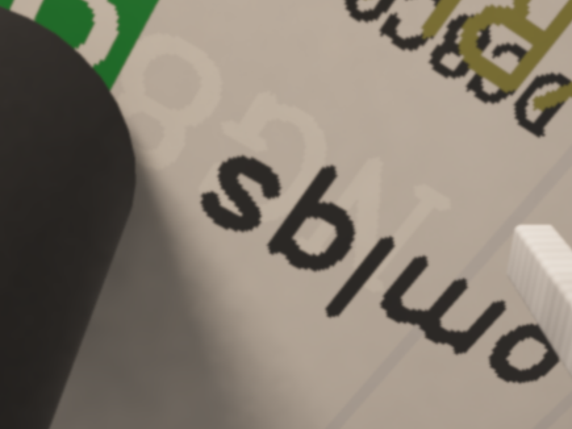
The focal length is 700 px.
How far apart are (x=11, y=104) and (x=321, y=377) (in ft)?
0.36

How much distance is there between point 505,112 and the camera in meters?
0.15

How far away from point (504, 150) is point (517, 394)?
0.229 feet

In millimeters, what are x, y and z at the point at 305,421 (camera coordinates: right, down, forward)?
(5, 56, 191)

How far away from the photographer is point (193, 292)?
0.564ft

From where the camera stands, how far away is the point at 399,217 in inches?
6.48

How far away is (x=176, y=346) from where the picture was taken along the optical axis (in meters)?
0.18

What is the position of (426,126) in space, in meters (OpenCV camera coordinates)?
(0.031, -0.019, 0.155)

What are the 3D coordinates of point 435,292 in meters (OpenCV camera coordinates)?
(0.036, 0.019, 0.174)

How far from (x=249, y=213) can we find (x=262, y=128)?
21 mm

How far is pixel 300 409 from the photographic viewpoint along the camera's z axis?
189 millimetres

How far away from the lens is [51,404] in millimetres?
95

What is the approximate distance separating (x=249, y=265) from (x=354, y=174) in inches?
1.32

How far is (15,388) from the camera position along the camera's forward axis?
80 millimetres

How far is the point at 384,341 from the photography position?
0.591ft

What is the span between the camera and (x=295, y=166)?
158mm
